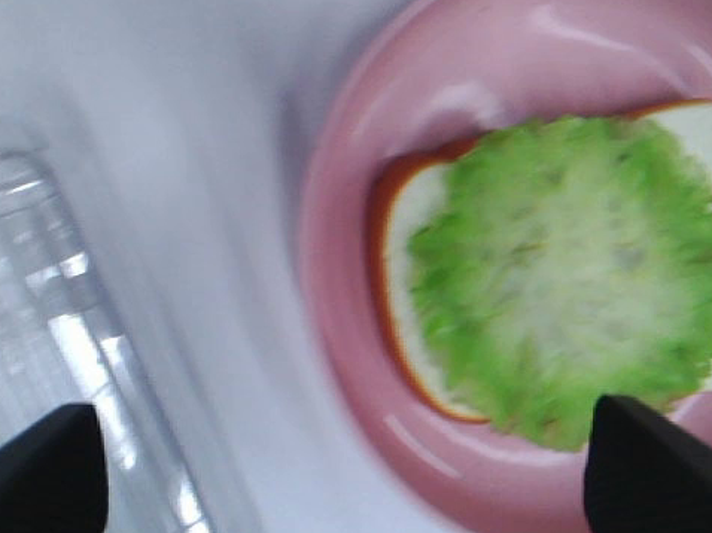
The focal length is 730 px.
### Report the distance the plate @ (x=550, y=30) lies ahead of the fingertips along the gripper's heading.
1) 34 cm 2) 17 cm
2

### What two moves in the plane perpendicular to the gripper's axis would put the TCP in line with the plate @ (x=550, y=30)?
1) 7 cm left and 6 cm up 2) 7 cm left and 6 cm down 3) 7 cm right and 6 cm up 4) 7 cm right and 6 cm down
3

